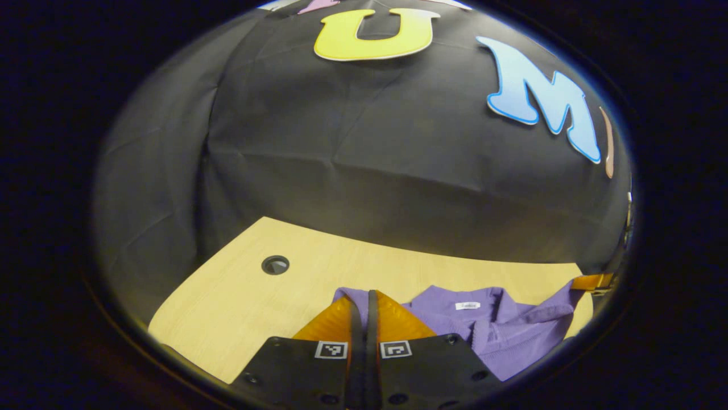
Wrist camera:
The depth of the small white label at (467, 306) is 259 millimetres.
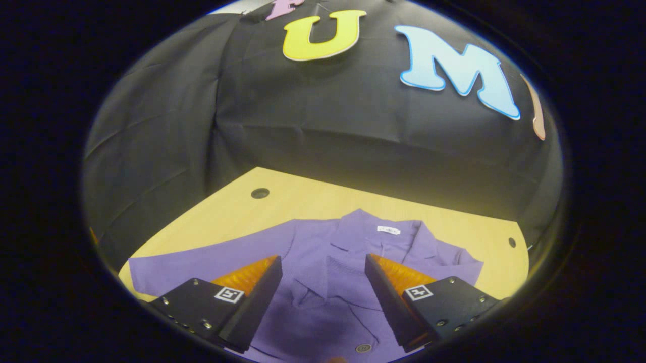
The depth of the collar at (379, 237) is 307 millimetres.
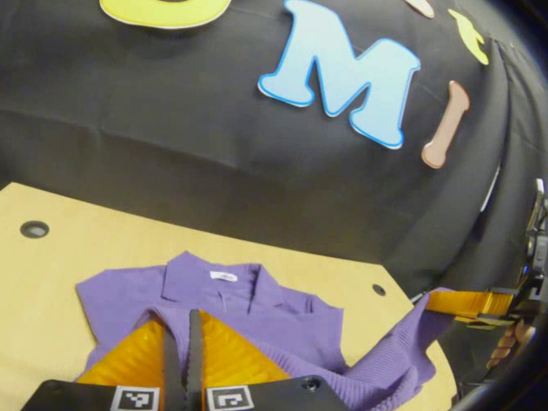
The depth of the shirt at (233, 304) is 457 millimetres.
